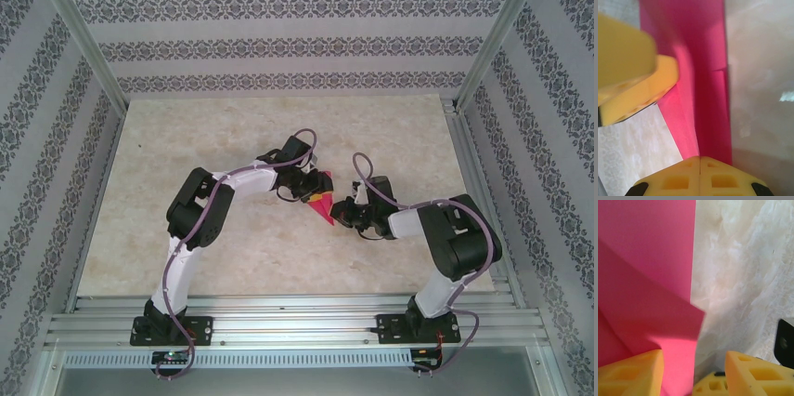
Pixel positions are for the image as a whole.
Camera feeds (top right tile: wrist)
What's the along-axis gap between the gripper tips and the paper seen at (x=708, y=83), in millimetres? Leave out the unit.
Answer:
22
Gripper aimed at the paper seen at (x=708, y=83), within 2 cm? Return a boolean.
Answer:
false
